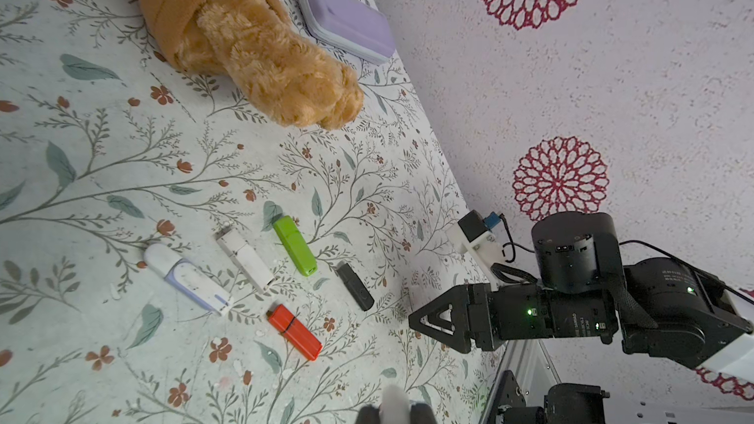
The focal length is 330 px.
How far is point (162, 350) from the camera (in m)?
0.228
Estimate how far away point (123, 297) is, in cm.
22.1
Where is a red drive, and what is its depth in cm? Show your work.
Location: (283, 320)
Endpoints: (273, 310), (318, 355)
Span in pixels = sqrt((318 - 273)^2 + (355 - 310)^2) = 64 px
Actual span: about 5.7 cm
Depth = focal length * actual span / span in pixels = 330 * 5.7 / 64 = 29.4 cm
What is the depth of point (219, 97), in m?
0.327
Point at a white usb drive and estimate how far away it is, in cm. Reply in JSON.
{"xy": [233, 244], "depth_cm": 28.3}
